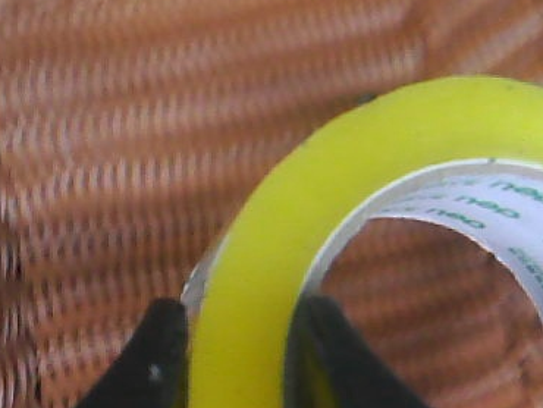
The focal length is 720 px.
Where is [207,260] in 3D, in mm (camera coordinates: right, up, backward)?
(-11, -10, -129)

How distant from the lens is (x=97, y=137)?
26.7 cm

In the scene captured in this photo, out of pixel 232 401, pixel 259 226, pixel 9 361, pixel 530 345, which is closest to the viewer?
pixel 232 401

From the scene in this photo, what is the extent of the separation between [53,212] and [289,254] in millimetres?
169

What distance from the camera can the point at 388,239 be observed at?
10.74 inches

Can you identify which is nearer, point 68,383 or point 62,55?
point 68,383

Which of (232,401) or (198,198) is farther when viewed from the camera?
(198,198)

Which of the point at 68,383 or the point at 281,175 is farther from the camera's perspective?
the point at 68,383

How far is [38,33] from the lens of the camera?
0.271 m

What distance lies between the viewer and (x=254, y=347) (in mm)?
103

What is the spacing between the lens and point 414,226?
275 millimetres

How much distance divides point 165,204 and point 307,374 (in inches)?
7.20

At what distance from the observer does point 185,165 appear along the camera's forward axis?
26.9 centimetres

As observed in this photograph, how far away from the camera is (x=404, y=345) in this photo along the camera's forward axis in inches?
10.48

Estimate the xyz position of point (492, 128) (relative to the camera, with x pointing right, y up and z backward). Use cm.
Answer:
(3.7, 1.3, -12.4)

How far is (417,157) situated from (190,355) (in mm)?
51

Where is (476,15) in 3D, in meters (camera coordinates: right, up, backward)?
(0.073, 0.068, -0.262)

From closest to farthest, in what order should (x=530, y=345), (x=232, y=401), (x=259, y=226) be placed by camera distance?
(x=232, y=401), (x=259, y=226), (x=530, y=345)

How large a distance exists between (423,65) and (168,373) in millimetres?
221

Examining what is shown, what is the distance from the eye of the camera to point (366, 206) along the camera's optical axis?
11.6 cm

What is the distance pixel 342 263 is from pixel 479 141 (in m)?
0.150

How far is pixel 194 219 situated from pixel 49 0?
0.101 meters

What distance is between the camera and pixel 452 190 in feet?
0.457
